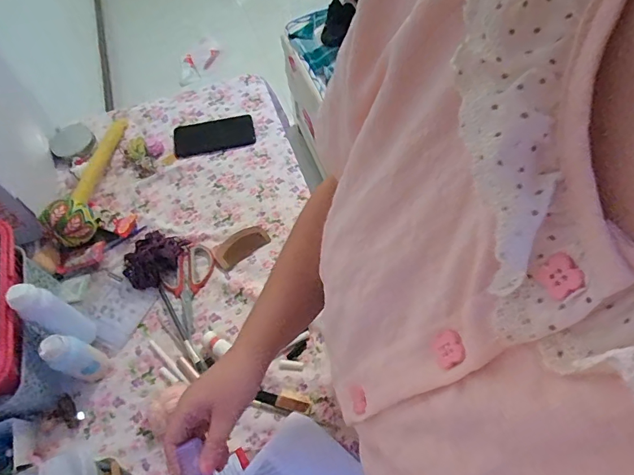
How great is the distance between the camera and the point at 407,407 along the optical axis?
210mm

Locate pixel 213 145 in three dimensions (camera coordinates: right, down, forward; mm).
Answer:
(-199, -177, 795)

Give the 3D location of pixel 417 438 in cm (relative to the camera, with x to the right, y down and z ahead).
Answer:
(5.0, 10.0, 20.6)

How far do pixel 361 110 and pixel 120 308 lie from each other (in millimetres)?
548

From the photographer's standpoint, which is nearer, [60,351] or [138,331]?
[60,351]

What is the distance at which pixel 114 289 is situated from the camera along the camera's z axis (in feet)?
2.150

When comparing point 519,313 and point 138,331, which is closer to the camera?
point 519,313

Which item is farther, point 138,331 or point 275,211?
point 275,211

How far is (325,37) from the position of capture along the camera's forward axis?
1.241 m

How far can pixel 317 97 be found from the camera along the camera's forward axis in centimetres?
121.6

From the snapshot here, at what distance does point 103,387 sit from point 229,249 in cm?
27.0

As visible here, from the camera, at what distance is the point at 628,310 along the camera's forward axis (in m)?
0.145

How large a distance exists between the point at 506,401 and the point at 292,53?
1279mm

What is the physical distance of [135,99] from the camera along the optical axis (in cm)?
258.1

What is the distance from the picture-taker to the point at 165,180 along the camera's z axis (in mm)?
761

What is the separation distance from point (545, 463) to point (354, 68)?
0.214 metres

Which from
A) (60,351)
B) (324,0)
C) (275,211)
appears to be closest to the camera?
(60,351)

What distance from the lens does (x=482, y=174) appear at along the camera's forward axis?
0.162 metres

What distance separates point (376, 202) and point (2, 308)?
50.2cm

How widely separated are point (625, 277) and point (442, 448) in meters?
0.110

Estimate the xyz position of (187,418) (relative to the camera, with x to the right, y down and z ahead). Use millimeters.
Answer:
(-119, 167, 379)

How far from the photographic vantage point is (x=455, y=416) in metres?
0.187

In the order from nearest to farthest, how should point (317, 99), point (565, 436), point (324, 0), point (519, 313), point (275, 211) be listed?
point (565, 436) → point (519, 313) → point (275, 211) → point (317, 99) → point (324, 0)
